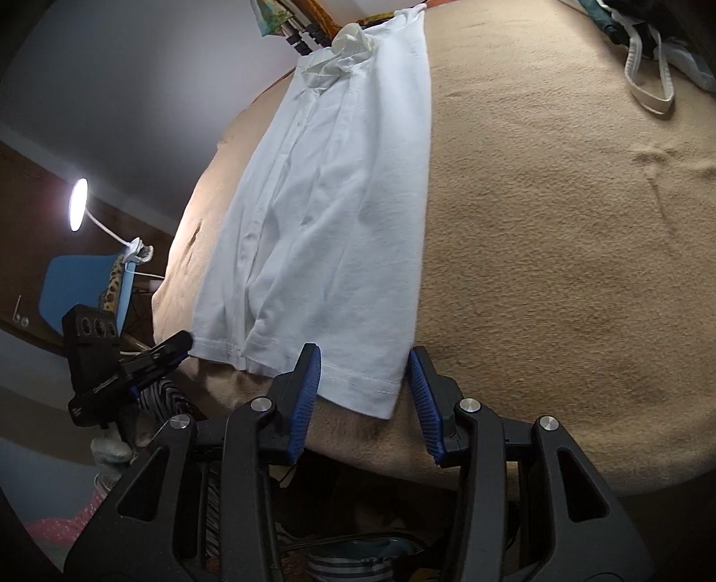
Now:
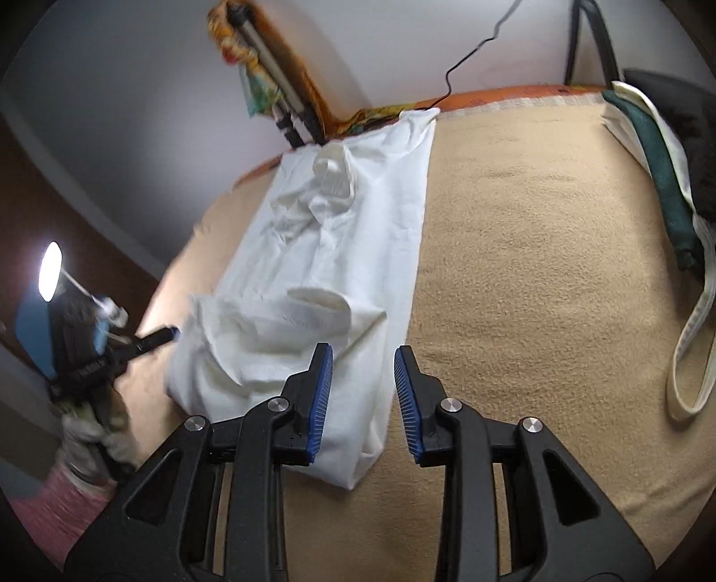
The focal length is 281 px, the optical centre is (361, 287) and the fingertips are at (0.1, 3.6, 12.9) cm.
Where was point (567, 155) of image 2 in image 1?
[525, 11]
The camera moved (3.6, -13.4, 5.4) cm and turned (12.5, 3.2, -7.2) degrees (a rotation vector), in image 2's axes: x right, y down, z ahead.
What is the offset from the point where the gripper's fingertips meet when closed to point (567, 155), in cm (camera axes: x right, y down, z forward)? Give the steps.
Same point in image 1: (525, 11)
Lens distortion: too large to triangulate
Estimated depth ≈ 17.0 cm
Right of the camera ≈ 17.5 cm
Down from the camera ≈ -11.2 cm
From the fingertips = (right, down, depth) − fingertips = (17.5, -11.2, 17.0) − (0.1, 3.6, 12.9) = (17.4, -14.8, 4.1) cm
Between the fingers? no
